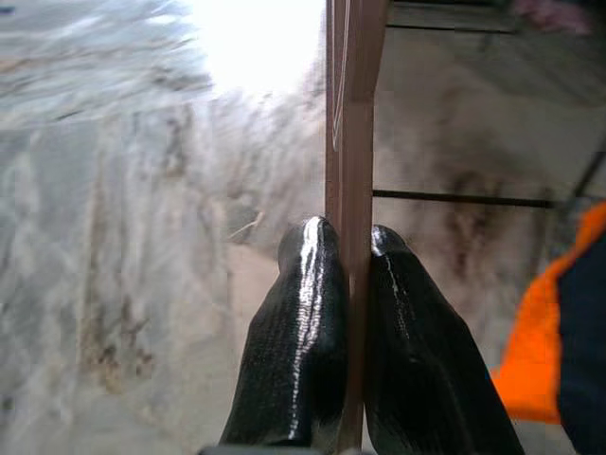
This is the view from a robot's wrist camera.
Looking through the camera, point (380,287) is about 7 centimeters away.
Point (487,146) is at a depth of 98 centimeters.
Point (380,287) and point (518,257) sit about 90 centimeters from each other.
